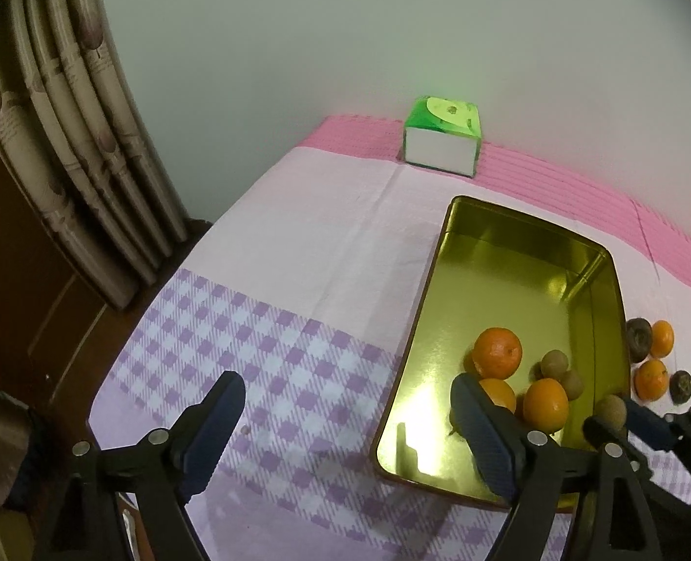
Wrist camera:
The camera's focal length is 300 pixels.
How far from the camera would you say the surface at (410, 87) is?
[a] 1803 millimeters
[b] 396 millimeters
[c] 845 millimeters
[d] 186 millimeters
b
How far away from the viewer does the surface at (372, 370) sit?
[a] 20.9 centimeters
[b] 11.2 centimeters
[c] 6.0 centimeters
a
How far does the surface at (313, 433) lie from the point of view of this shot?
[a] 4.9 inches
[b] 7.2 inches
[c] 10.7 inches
b
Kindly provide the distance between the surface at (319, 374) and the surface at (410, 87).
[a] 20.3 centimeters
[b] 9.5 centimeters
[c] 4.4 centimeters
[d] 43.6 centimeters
d
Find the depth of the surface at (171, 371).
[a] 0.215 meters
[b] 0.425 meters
a
